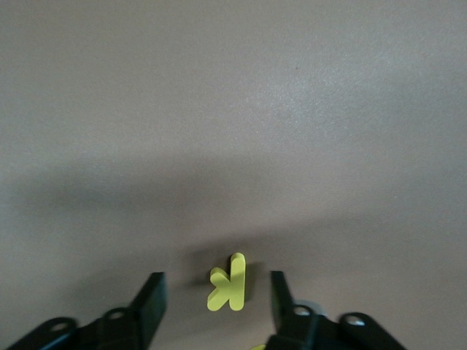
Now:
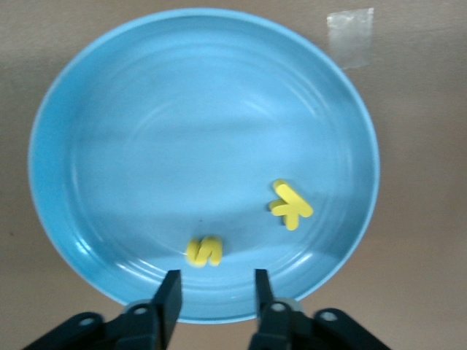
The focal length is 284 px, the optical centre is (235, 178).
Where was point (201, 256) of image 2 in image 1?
out of view
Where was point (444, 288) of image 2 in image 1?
out of view
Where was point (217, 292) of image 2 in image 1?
out of view
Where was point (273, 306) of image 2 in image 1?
on the gripper
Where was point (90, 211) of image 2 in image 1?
out of view
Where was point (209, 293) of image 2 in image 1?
out of view
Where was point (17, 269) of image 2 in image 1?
out of view
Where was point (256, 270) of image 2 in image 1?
on the gripper
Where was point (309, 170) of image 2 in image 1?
out of view
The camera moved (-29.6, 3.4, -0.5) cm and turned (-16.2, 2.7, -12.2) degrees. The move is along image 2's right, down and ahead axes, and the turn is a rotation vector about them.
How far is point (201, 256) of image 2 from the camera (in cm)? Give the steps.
In image 1: out of view, so can't triangulate
Depth ≈ 19.8 cm
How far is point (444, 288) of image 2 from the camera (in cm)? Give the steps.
In image 1: out of view, so can't triangulate
Depth ≈ 23.6 cm
